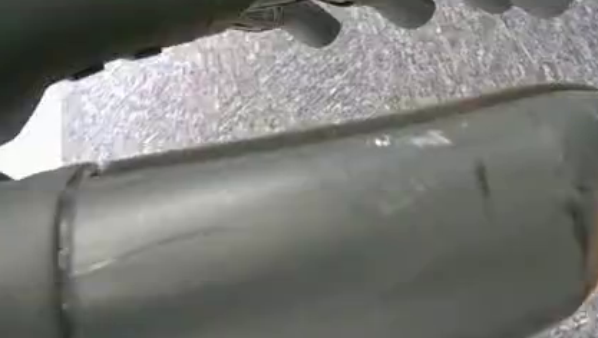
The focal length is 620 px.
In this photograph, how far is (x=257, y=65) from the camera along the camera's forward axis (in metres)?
1.138

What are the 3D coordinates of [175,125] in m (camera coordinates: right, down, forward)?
(-0.239, -0.089, 1.306)

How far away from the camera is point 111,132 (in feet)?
4.950

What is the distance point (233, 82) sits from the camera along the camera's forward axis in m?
1.184

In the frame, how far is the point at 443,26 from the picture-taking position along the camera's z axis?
83.2 centimetres

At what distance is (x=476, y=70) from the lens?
0.775 metres

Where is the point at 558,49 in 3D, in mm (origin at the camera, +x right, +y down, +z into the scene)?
(308, -143, 692)

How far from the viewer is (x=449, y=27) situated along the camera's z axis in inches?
32.50

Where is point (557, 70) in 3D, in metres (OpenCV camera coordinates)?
(0.305, -0.117, 0.690)

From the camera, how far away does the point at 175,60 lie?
4.468 ft

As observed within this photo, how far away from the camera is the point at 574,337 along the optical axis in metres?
0.617

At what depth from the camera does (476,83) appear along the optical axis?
2.537ft
